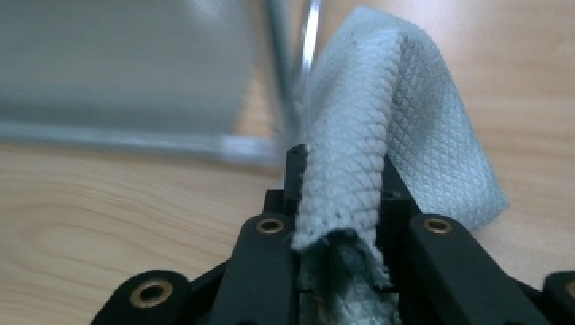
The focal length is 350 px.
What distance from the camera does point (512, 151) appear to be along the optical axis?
0.452 ft

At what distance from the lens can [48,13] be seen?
0.680 feet

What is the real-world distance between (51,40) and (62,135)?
0.07 m

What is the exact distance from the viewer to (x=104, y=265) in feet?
0.41

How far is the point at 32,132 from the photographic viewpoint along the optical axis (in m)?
0.16

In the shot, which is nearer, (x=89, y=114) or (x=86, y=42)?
(x=89, y=114)

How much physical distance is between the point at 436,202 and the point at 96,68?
0.17 m

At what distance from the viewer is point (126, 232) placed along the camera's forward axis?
0.13 meters

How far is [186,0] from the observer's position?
0.673ft

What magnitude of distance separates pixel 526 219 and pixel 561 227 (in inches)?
0.48

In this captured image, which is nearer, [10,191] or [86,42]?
[10,191]

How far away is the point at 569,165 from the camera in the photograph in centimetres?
13.3

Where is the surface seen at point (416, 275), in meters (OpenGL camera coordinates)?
(0.025, -0.021, -0.065)

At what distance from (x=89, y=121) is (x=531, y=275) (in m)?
0.19

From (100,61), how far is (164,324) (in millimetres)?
169

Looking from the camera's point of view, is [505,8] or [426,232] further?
[505,8]

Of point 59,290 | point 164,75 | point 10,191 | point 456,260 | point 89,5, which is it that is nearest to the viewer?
point 456,260

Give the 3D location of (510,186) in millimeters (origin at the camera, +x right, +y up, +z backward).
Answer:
(87, -9, -130)

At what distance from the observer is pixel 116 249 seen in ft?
0.42

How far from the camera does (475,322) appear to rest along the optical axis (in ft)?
0.16

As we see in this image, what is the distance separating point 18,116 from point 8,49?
5.4cm

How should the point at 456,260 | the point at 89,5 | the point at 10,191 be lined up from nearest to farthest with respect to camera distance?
the point at 456,260
the point at 10,191
the point at 89,5

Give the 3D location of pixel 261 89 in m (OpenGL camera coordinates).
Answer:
(-0.012, 0.035, -0.164)
